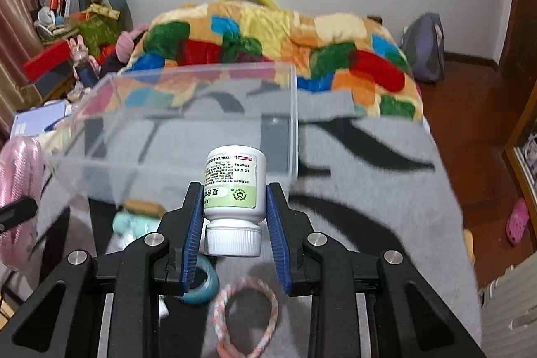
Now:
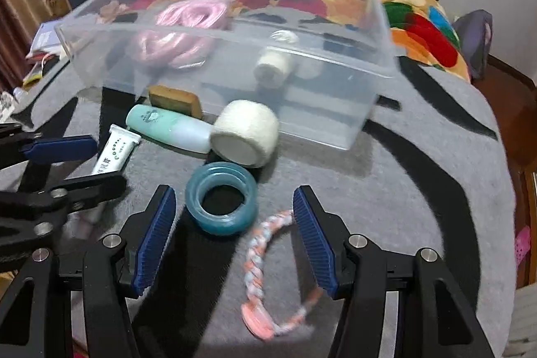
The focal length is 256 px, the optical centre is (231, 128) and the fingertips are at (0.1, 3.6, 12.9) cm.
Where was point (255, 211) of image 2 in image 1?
[216, 284]
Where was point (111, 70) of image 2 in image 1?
[90, 181]
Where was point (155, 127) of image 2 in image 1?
[134, 231]
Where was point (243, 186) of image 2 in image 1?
[205, 267]
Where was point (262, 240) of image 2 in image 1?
[222, 303]
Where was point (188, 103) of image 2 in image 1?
[154, 209]
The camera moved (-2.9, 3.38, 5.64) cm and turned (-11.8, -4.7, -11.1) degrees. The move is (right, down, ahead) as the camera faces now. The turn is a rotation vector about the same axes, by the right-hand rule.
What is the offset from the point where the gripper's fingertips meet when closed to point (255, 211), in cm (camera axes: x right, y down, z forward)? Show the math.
In image 1: (216, 284)
Lens distortion: too large to triangulate
Depth ≈ 13.1 cm
Right of the camera ≈ 1.3 cm
Down from the camera ≈ 4.4 cm
Offset = (right, down, depth) - fingertips = (1.3, 4.4, 13.1) - (0.1, 3.6, 12.9) = (1.2, 0.8, 0.2) cm
If I closed now, would that point be between the fingertips? yes
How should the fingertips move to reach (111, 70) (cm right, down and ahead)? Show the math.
In image 1: (90, 181)
Lens distortion: too large to triangulate
Depth ≈ 19.7 cm
Right of the camera ≈ -10.2 cm
Down from the camera ≈ -4.9 cm
Offset = (right, down, depth) - fingertips = (-10.2, -4.9, 19.7) - (0.1, 3.6, 12.9) = (-10.3, -8.5, 6.8) cm
If I closed now, would that point be between the fingertips? no
